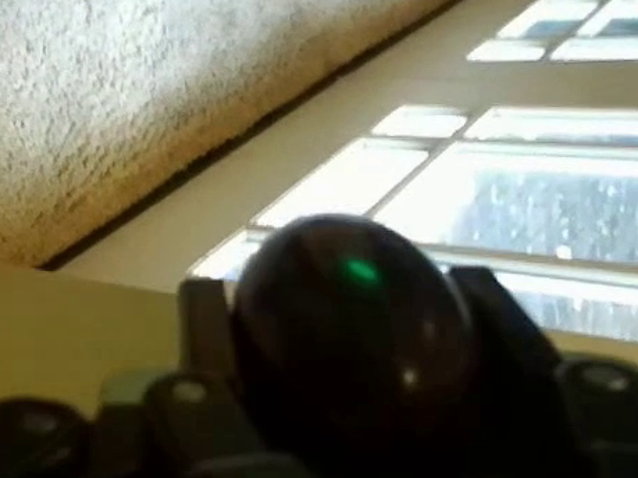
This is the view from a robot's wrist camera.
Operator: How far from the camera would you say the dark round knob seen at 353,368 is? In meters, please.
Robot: Somewhere near 0.139 meters.
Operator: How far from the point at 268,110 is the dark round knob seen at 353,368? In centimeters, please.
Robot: The distance is about 164.8 centimeters.
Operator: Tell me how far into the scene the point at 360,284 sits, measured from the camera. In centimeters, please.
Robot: About 14.6 centimeters.
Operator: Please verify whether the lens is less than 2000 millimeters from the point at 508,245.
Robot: yep
